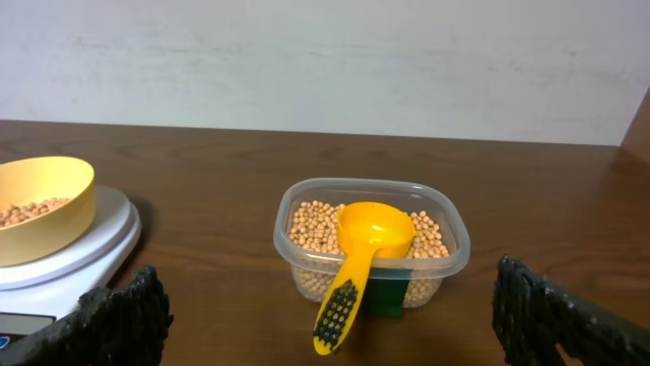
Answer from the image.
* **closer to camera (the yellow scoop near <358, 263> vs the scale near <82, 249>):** The yellow scoop
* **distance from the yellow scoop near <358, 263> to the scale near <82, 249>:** 245mm
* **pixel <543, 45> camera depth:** 538mm
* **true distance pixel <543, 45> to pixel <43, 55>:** 842mm
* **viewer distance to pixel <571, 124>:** 608mm
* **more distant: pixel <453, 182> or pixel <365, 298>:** Pixel <453, 182>
